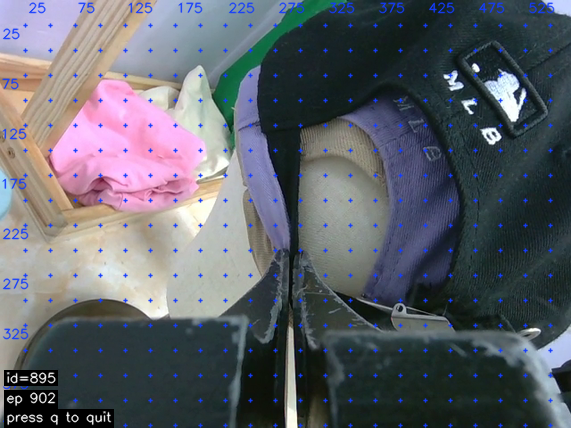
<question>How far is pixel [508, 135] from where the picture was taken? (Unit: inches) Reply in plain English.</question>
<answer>Roughly 5.7 inches from the viewpoint.</answer>
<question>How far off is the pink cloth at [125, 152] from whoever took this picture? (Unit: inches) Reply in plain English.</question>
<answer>Roughly 16.0 inches from the viewpoint.</answer>
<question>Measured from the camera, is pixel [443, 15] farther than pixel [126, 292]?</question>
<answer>nope</answer>
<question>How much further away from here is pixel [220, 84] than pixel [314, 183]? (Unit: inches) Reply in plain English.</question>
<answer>22.2 inches behind.</answer>
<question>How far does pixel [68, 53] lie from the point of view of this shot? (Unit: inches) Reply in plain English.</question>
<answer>Roughly 13.7 inches.</answer>
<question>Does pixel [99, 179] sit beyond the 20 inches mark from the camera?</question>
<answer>nope</answer>
